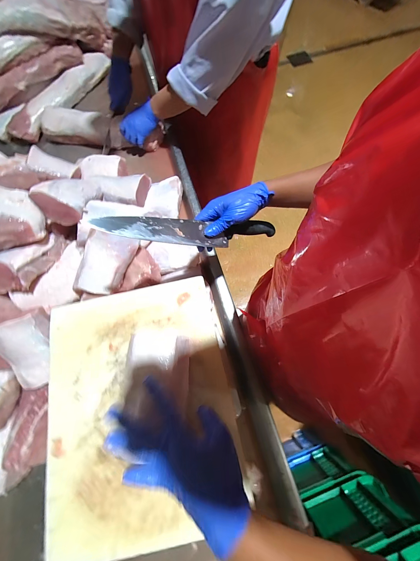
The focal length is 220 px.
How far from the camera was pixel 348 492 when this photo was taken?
2.483 feet

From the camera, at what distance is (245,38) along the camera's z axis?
0.510 meters

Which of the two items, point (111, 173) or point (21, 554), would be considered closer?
point (21, 554)

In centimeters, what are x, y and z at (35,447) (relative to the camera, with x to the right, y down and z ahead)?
(-34.8, 32.7, 45.3)

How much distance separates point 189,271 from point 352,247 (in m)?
0.443

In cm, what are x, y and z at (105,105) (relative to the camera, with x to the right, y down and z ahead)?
(-48.0, -80.4, 95.4)

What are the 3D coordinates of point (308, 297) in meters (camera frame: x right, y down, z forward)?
(0.095, 0.015, 0.224)

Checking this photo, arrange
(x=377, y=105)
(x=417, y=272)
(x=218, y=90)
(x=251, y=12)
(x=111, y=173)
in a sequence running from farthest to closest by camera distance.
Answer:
(x=111, y=173), (x=218, y=90), (x=251, y=12), (x=377, y=105), (x=417, y=272)

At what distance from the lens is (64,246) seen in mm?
547

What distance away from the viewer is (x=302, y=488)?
2.742 feet

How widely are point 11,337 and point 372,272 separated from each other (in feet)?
2.032

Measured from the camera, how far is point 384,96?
17.5 cm

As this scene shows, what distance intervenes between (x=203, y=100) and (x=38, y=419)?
2.919 feet

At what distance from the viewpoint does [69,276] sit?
53.7 centimetres

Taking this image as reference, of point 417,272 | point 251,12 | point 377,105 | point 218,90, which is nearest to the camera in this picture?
point 417,272

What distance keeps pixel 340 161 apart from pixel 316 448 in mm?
1218

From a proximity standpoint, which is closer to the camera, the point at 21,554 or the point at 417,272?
the point at 417,272

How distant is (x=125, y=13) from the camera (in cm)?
66.0

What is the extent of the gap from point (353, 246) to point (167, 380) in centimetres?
29.3

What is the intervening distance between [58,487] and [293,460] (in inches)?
39.60

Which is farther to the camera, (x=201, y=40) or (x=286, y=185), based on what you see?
(x=201, y=40)

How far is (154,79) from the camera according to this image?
3.068 ft

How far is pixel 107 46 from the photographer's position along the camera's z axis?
36.52 inches
